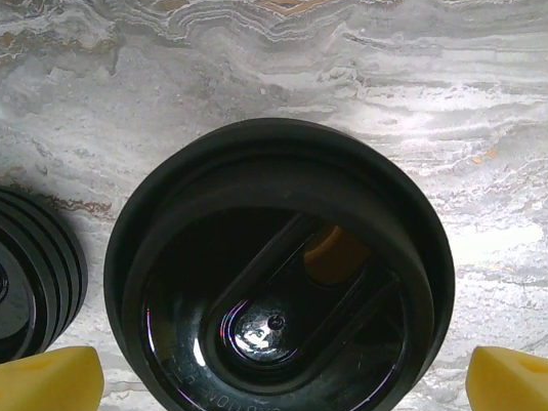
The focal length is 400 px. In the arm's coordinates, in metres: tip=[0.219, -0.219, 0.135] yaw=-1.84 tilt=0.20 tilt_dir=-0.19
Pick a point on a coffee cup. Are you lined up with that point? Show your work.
Coffee cup: pixel (278, 299)
Spot straight below the gripper: (284, 335)
Error right in the picture ~ -0.001 m
Error up in the picture ~ 0.011 m
Picture right, in the arm's axes = (cos(yaw), sin(yaw)) = (cos(-1.84), sin(-1.84)) = (-0.266, -0.964)
Picture up, in the arm's axes = (-sin(yaw), cos(yaw)) = (0.964, -0.266)
Move = error right * picture right + error up * picture up = -0.001 * (-0.266, -0.964) + 0.011 * (0.964, -0.266) = (0.011, -0.002) m
Target = tip + move = (0.219, -0.219) + (0.011, -0.002) = (0.230, -0.221) m
Length of the move = sqrt(0.011**2 + (-0.002)**2) = 0.011 m
Lined up (within 0.02 m)? 0.011 < 0.02, so yes
